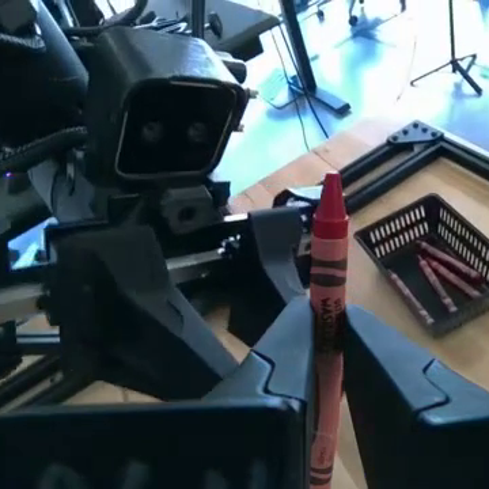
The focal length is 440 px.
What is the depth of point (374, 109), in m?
2.434
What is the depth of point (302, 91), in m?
2.824
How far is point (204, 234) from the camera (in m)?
0.187
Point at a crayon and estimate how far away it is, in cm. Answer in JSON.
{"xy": [329, 273], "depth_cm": 9.8}
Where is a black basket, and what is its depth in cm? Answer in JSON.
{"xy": [428, 222], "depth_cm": 53.8}
